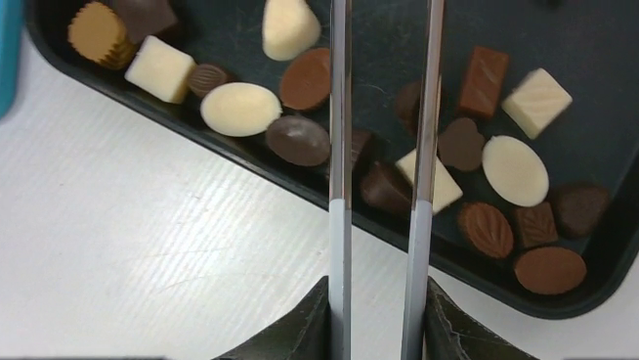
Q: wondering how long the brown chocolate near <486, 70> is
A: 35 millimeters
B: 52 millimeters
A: A
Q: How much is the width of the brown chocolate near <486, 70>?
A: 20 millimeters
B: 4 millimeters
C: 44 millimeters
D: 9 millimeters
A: A
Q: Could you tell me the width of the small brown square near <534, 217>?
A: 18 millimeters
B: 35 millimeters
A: A
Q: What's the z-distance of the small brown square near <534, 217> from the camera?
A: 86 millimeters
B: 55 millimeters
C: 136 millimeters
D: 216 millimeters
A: D
